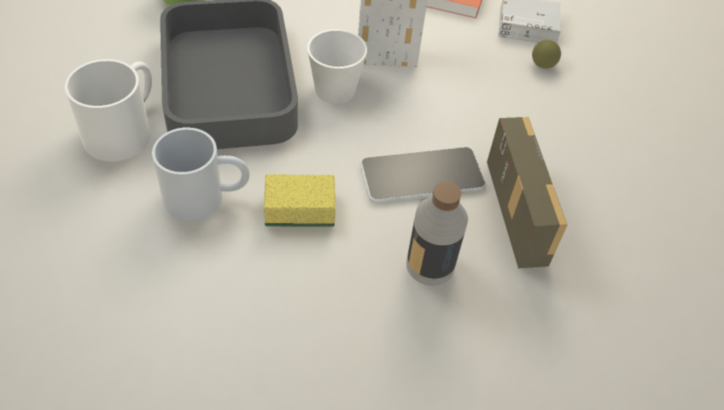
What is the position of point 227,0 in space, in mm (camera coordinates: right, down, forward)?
(-198, -302, 1124)

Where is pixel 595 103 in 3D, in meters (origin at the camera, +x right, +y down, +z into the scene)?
(0.340, -0.147, 1.110)

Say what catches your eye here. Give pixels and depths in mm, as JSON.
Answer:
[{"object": "mug", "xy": [113, 121], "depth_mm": 932}, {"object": "bin", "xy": [228, 72], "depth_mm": 1099}]

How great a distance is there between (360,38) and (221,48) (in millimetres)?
222

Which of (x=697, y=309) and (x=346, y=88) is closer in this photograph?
(x=697, y=309)

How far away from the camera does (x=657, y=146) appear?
1064 mm

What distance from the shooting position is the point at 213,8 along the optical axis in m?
1.126

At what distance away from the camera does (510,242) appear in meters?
0.943

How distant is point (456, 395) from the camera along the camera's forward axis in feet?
2.659

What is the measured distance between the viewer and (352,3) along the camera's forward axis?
1.222 m

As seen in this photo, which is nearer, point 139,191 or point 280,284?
point 280,284

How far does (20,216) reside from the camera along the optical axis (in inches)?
36.24

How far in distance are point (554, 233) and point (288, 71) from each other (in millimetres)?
420

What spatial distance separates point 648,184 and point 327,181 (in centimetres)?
43.3

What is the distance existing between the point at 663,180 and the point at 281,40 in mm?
565

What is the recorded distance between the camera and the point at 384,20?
3.507ft

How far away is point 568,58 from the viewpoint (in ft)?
3.841

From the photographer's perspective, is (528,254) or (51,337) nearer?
(51,337)
